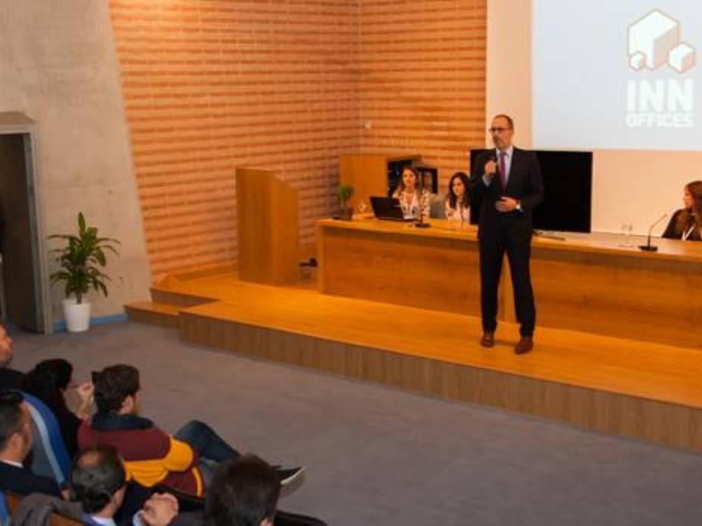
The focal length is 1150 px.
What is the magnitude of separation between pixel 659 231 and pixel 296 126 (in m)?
3.94

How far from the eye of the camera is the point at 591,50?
1027 cm

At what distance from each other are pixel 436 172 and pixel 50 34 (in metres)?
4.12

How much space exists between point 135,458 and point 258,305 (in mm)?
4998

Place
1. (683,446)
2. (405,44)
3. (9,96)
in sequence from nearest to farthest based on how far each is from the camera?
(683,446) < (9,96) < (405,44)

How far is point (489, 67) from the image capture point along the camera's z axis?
36.7 ft

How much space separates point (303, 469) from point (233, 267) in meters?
5.68

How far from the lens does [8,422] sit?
4.15 metres

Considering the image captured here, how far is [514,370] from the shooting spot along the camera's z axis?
7.42m

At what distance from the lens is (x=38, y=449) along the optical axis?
15.9 ft

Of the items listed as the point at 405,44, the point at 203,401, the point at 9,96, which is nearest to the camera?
the point at 203,401

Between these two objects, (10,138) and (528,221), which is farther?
(10,138)

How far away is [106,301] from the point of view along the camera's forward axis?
34.6 ft

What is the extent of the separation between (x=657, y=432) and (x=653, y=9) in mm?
4414

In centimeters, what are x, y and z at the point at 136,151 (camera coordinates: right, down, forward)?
(-197, -102, 1060)

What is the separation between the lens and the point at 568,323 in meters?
8.50

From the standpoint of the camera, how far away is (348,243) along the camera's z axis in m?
9.81

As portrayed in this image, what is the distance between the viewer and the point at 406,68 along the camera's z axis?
12095 mm

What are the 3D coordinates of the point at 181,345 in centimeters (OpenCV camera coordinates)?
(-140, 68, 954)

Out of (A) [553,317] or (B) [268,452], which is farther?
(A) [553,317]

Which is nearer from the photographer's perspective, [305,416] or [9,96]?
[305,416]

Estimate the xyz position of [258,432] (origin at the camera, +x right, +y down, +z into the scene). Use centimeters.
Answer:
(-58, 105, 717)

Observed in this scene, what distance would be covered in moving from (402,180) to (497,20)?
1.80m
